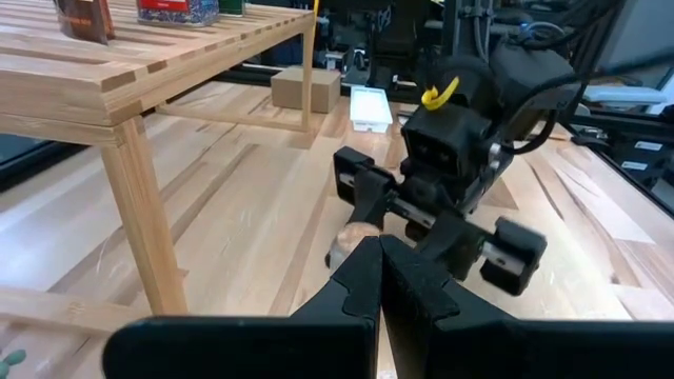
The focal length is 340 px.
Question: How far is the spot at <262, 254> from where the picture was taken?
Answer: 11.6 inches

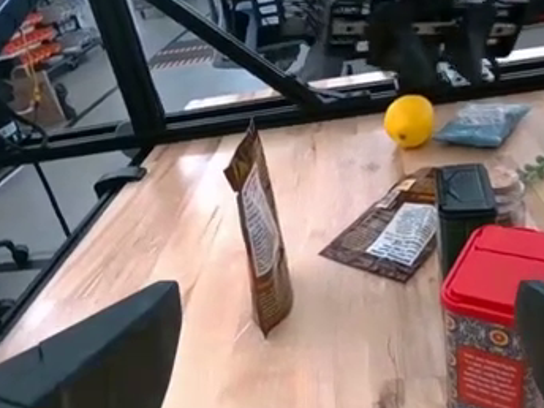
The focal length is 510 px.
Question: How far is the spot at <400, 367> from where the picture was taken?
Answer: 11.3 inches

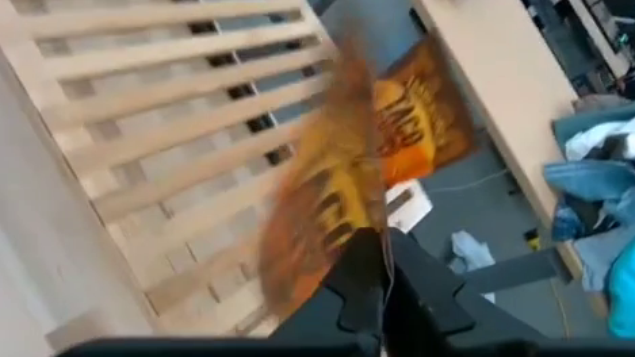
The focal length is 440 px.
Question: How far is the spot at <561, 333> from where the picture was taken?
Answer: 94.7 inches

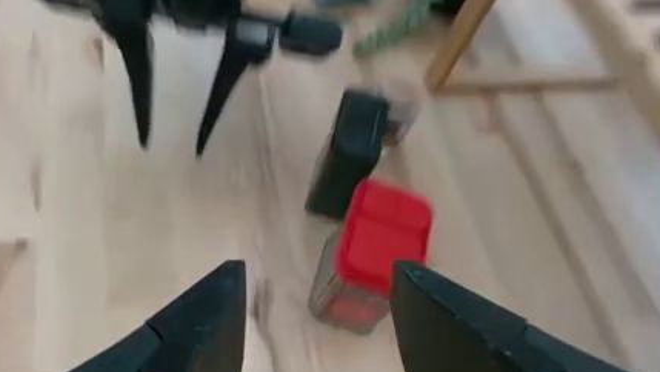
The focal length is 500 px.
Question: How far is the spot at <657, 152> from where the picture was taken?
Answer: 19.4 inches

